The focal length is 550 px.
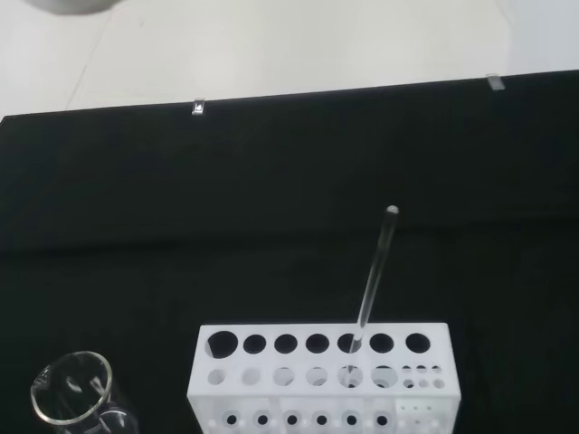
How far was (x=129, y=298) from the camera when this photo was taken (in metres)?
0.657

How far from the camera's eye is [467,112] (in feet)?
2.835

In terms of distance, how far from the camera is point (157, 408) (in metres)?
0.556

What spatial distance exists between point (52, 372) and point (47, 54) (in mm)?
2468

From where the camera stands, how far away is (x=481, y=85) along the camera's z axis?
2.999 ft

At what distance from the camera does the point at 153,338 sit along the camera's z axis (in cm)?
61.4

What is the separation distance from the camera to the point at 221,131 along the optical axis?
0.882 meters

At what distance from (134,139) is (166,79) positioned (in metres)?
1.580

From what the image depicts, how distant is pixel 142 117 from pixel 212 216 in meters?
0.284

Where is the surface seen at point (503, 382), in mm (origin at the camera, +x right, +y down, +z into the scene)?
(207, 161, 546)

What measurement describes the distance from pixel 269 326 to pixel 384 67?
1501mm

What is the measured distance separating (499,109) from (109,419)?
27.59 inches

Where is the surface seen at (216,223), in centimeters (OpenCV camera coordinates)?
(-10.1, 0.8, 73.5)

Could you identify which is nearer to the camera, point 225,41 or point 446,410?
point 446,410

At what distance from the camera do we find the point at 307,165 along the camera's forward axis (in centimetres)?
80.6

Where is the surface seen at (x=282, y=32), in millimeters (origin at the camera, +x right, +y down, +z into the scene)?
(-37, -715, 2135)

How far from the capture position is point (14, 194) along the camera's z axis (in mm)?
810

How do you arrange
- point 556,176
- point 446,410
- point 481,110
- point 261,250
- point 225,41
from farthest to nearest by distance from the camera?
point 225,41
point 481,110
point 556,176
point 261,250
point 446,410

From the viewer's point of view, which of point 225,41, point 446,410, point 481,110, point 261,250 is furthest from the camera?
point 225,41

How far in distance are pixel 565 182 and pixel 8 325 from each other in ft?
2.350

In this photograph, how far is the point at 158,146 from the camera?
0.868 meters

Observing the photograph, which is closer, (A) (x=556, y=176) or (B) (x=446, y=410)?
(B) (x=446, y=410)

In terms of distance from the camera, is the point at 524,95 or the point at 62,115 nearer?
the point at 524,95
